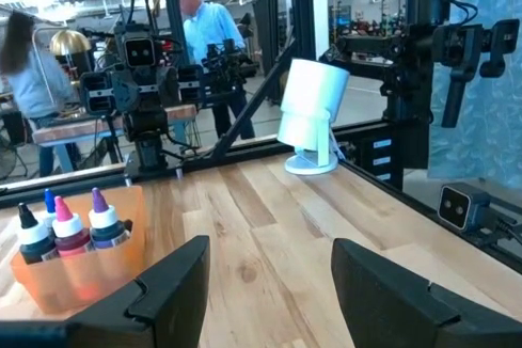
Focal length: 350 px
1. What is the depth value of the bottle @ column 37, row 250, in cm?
About 35.1cm.
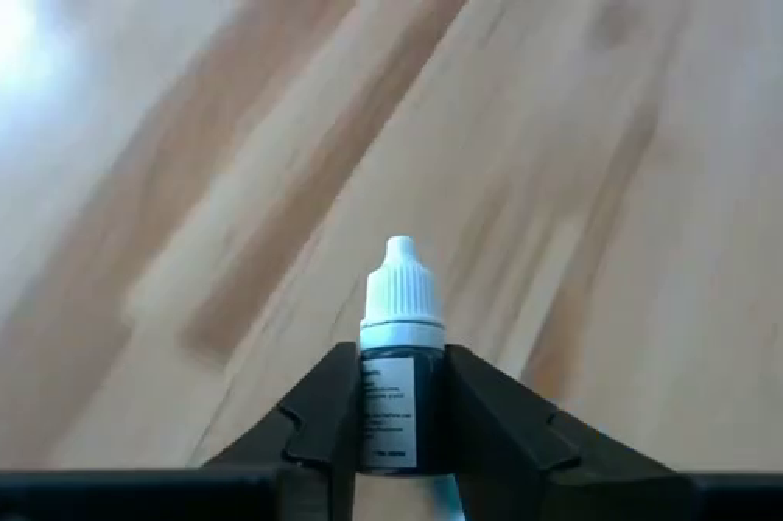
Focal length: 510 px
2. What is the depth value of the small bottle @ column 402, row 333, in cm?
About 10.0cm.
